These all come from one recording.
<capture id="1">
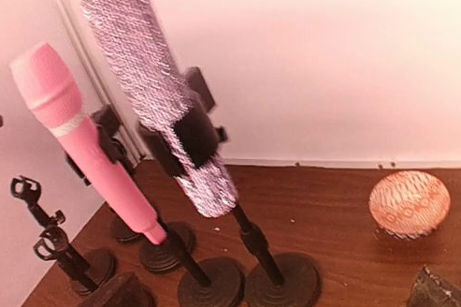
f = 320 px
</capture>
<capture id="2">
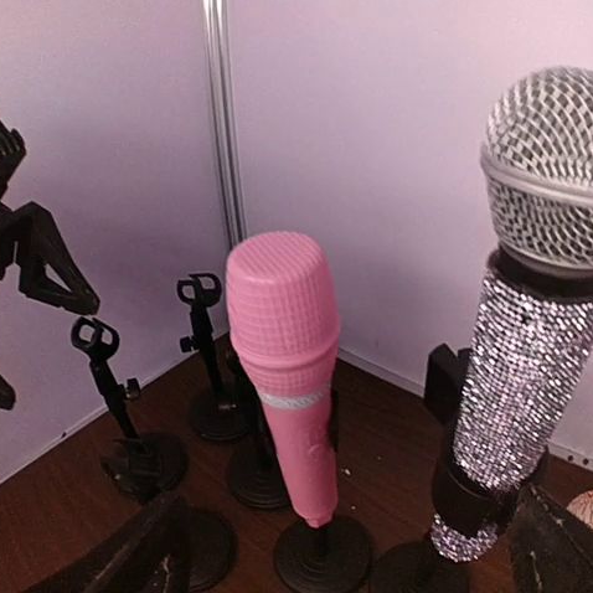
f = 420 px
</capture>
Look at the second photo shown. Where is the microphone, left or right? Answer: Right.
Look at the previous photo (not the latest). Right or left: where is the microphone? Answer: Left.
